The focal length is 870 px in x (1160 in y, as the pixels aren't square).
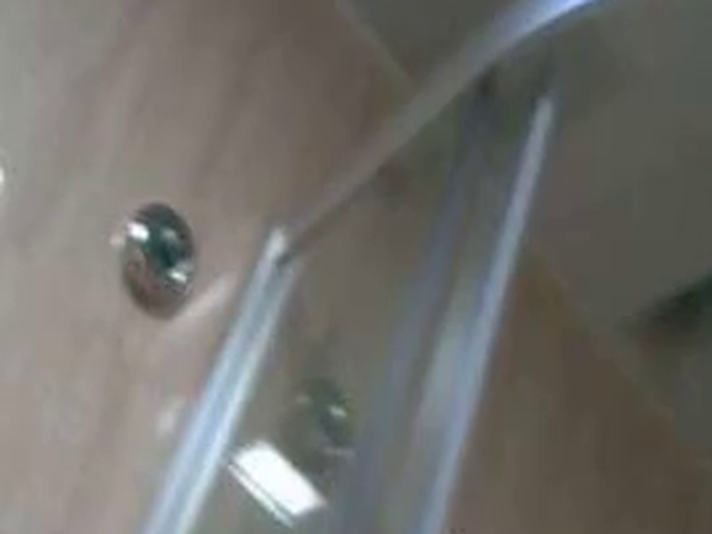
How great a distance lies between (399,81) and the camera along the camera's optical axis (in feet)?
4.281

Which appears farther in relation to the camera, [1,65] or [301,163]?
[301,163]

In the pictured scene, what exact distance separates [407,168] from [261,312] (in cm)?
22.9

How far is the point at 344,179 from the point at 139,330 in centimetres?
26.4

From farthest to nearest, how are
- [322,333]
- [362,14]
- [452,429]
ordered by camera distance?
[362,14]
[322,333]
[452,429]

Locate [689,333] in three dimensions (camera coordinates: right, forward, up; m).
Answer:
(0.498, 1.367, -0.079)

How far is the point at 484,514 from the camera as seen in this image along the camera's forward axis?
120.5 centimetres

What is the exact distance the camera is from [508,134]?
0.781 meters

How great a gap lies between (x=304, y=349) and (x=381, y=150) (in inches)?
8.73

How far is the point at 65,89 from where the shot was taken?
989 mm

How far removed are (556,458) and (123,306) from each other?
2.266ft

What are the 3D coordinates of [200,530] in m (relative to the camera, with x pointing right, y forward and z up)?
(-0.169, 0.905, -0.212)

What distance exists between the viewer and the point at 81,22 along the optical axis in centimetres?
102.4

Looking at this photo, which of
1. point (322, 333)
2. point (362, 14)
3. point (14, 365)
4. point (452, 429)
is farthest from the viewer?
point (362, 14)

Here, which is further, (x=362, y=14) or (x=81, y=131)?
(x=362, y=14)

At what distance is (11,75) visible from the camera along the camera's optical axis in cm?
95.5

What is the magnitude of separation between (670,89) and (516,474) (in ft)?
1.415

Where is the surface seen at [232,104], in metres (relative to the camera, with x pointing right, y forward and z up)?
(-0.162, 1.123, 0.155)

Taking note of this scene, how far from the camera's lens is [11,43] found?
0.965m

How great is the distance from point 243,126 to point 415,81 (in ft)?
0.987

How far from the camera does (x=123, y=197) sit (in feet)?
3.269

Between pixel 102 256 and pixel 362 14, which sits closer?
pixel 102 256

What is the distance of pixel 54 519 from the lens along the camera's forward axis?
842 millimetres
